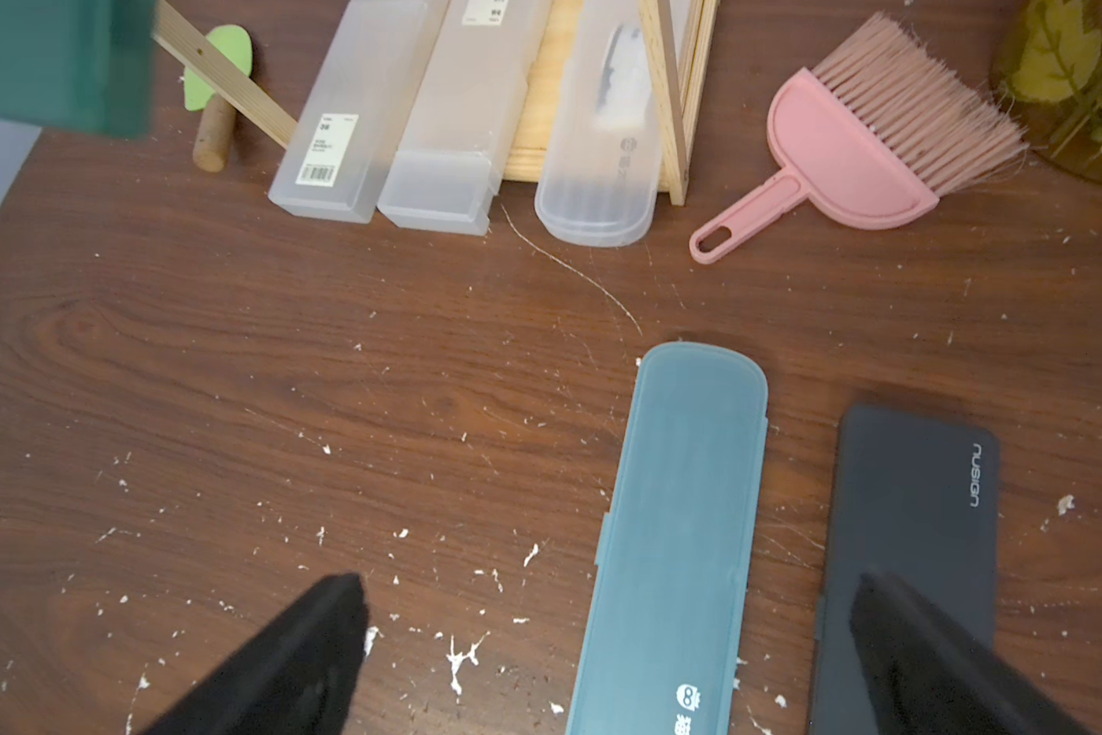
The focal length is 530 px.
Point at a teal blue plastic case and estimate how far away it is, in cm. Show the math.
Location: (650, 711)
Edges: (597, 554), (746, 577)
Apparent size = √((746 − 597)² + (577 − 554)²) = 151 px
Actual size ≈ 7.7 cm
Distance from the camera = focal length × actual size / apparent size = 530 × 7.7 / 151 = 27.0 cm
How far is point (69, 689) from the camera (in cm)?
34.6
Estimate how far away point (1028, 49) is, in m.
0.31
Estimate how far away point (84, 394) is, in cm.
43.2
